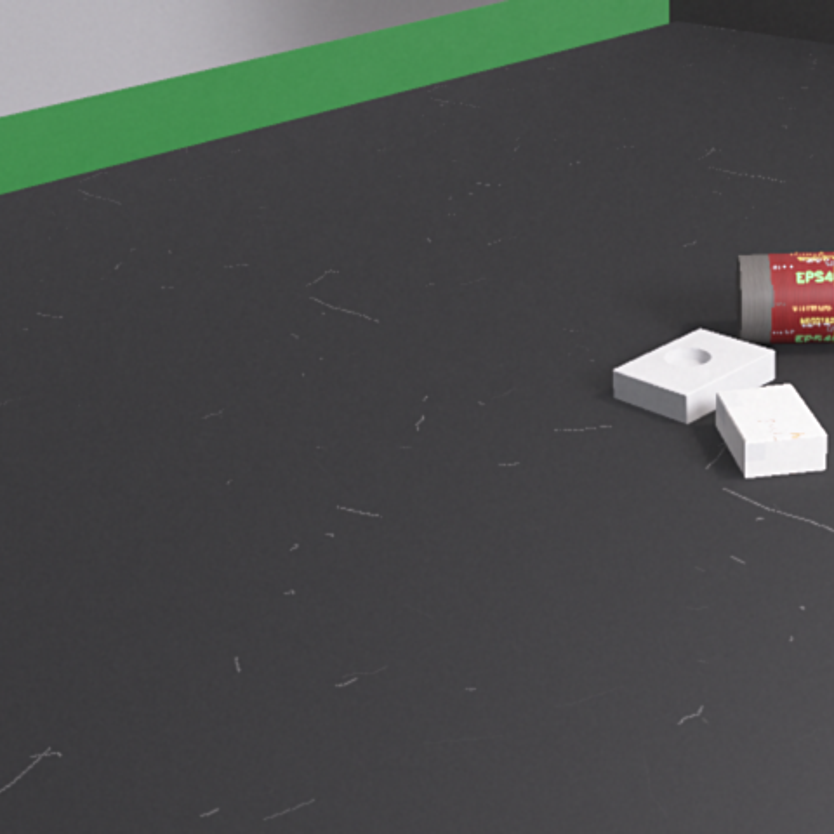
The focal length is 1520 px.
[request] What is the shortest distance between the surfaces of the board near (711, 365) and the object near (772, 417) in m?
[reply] approximately 0.012 m
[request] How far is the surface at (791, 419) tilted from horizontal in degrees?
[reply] approximately 0°
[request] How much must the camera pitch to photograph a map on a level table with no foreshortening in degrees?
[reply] approximately 65°
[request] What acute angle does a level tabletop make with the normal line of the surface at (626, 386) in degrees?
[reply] approximately 0°
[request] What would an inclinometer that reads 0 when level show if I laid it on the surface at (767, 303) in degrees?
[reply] approximately 73°
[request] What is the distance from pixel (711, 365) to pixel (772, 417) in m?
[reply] approximately 0.071 m
